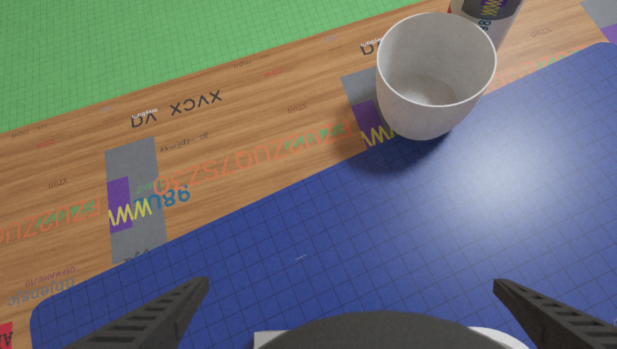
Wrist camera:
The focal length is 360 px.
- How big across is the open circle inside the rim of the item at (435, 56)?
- 7.4 cm
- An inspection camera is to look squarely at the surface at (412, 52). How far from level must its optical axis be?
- 8 deg
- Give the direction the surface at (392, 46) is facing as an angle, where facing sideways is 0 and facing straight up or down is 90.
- 3 deg
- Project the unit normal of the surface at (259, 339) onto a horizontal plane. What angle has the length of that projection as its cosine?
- 90 deg
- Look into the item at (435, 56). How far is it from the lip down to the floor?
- 6.1 cm
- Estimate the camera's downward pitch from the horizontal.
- 68 deg
